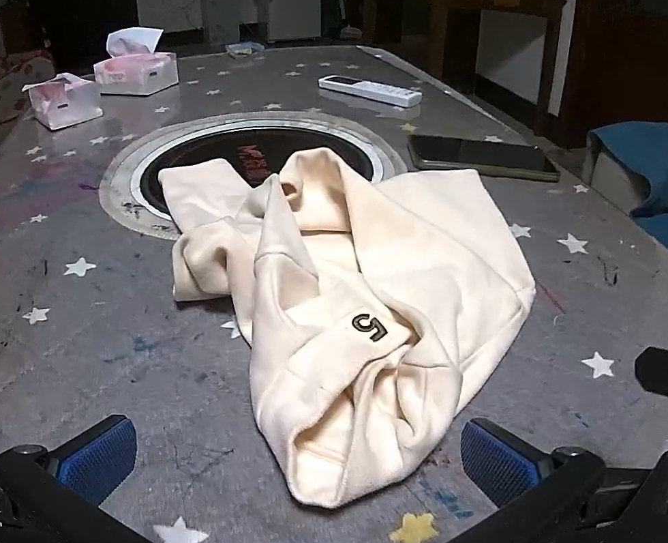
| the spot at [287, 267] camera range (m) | 0.273 |
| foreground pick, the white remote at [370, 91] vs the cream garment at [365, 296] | cream garment |
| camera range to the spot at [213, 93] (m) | 0.728 |
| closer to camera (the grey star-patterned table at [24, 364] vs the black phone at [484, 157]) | grey star-patterned table |
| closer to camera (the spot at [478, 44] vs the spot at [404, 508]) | spot at [404, 508] |
